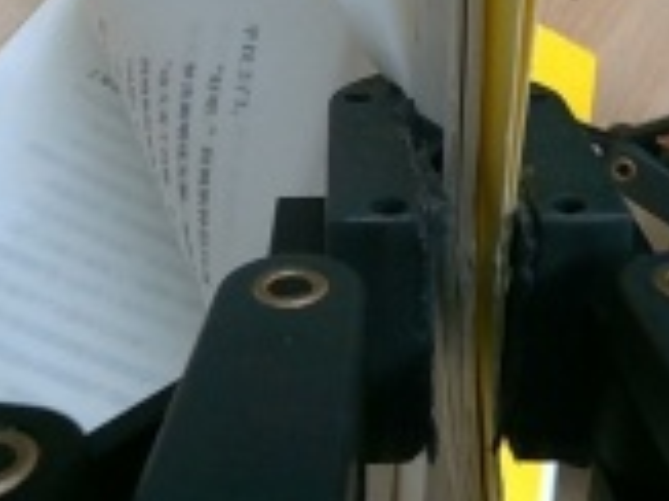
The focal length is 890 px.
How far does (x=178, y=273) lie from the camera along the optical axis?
215 mm

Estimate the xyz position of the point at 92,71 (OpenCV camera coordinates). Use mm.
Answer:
(-61, -46, 225)

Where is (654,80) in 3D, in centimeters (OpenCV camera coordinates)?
(12.8, -6.8, 34.5)

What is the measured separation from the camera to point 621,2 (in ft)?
1.170

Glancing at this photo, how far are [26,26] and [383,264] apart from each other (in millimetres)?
169

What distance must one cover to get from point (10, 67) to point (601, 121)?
20.4 centimetres

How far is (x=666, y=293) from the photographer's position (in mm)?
74

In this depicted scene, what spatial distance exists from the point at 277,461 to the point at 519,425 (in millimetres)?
38

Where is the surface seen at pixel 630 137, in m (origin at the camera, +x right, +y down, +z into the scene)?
(0.065, -0.025, 0.192)

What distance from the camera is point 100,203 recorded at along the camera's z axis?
0.213 meters

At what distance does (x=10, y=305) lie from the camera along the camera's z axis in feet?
0.638

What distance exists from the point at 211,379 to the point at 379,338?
0.079 ft

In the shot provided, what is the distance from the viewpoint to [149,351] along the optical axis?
0.672ft

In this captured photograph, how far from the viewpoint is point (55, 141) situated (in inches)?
8.40

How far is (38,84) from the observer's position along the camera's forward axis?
217 millimetres

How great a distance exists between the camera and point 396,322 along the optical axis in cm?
8.6

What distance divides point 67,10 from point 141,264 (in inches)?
2.81
